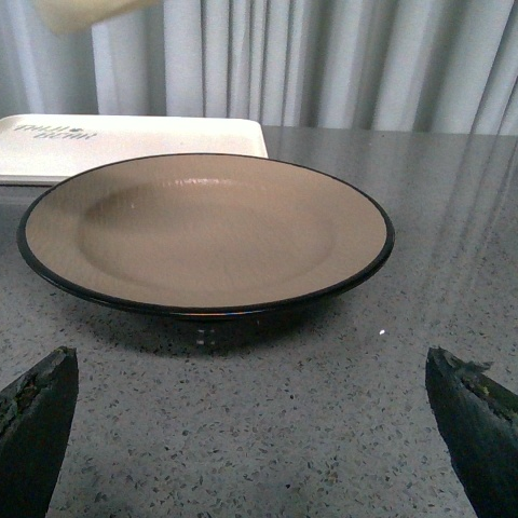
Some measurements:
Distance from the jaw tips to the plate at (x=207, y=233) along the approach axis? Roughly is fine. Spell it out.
twenty centimetres
